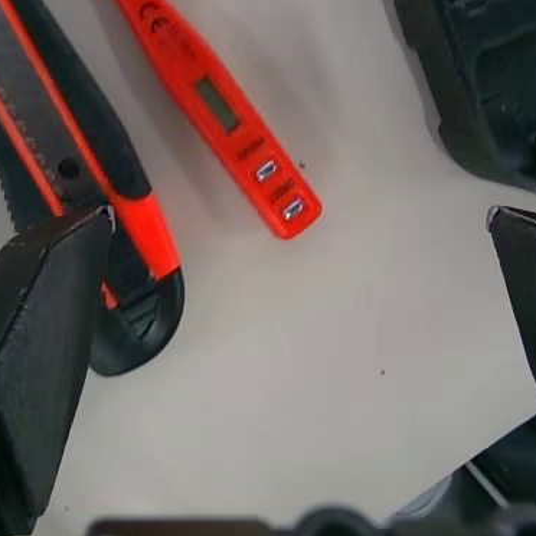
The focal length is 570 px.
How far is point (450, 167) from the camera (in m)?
0.196
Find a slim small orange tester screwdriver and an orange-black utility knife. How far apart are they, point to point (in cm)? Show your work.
Slim small orange tester screwdriver: at (193, 88), depth ≈ 16.0 cm
Orange-black utility knife: at (13, 94), depth ≈ 14.3 cm
Difference across the image ≈ 4.4 cm
Depth difference = 16.0 - 14.3 = 1.7 cm
Distance = √(difference across the image² + depth difference²) = √(4.4² + 1.7²) = 4.7 cm
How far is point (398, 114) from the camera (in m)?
0.187
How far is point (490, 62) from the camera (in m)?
0.186
